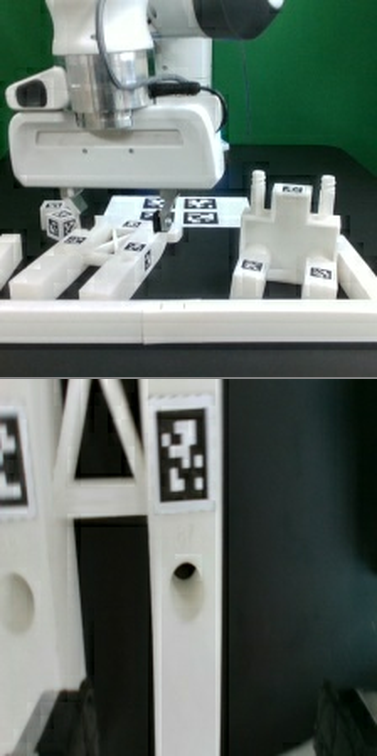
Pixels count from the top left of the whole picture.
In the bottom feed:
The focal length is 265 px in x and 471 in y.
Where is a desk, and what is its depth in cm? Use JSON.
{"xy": [286, 548], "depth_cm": 14.6}
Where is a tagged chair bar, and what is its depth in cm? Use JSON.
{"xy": [182, 632], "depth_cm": 11.9}
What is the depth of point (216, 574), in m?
0.115
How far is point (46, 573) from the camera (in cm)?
10.9
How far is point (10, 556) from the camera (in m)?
0.107
